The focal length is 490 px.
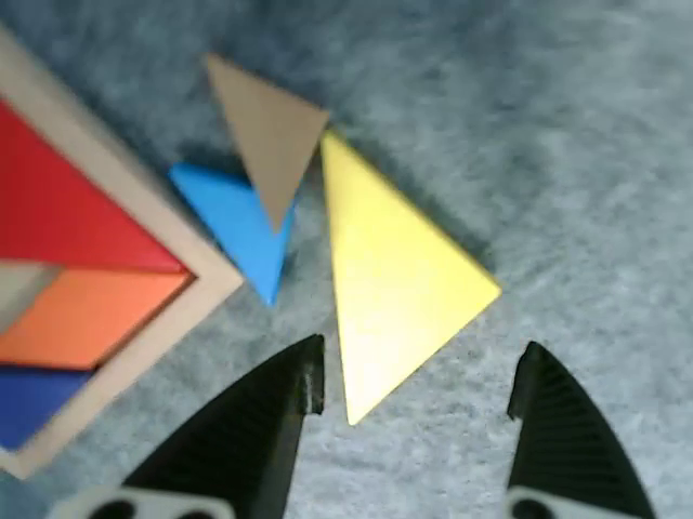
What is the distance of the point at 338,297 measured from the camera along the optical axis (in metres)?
0.145

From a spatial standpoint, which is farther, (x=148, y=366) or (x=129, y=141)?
(x=148, y=366)

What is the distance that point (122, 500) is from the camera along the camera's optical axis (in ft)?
0.233

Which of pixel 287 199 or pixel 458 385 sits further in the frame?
pixel 458 385

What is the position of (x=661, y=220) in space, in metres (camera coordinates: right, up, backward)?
(0.089, 0.012, -0.145)

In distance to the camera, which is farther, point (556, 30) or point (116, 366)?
point (116, 366)

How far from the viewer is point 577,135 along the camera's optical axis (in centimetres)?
13.5

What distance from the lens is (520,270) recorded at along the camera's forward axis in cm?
15.2

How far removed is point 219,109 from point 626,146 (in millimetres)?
113

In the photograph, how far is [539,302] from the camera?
15.6 centimetres

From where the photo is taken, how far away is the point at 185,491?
7.7 cm

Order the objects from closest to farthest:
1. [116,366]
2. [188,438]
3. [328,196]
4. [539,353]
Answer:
1. [188,438]
2. [539,353]
3. [328,196]
4. [116,366]

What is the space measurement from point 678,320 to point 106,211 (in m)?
0.177

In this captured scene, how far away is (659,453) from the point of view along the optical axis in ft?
0.594

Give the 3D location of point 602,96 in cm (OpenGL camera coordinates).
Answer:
(6.5, 4.4, -13.1)

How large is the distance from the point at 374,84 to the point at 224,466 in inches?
3.86

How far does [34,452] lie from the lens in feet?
0.562

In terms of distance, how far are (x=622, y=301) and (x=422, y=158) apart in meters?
0.080

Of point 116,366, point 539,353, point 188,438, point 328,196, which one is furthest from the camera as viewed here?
point 116,366

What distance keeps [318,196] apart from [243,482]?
0.275ft

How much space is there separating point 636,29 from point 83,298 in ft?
0.553

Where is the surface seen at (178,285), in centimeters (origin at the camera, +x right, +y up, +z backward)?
(-5.3, -0.8, -14.4)

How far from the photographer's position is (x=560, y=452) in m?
0.087
